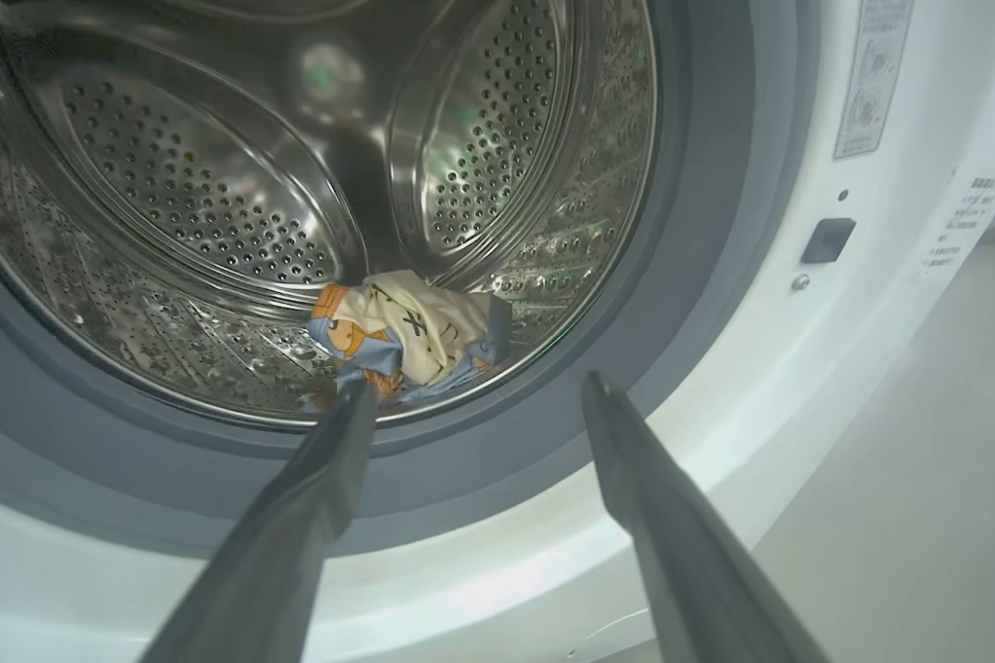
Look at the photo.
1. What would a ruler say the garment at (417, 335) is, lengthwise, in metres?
0.121 metres
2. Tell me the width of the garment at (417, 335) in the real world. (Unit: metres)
0.078 metres
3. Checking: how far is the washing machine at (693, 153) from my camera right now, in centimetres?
19.4 centimetres
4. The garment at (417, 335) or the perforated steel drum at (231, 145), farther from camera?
the perforated steel drum
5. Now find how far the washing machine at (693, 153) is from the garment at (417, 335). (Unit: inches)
7.5 inches
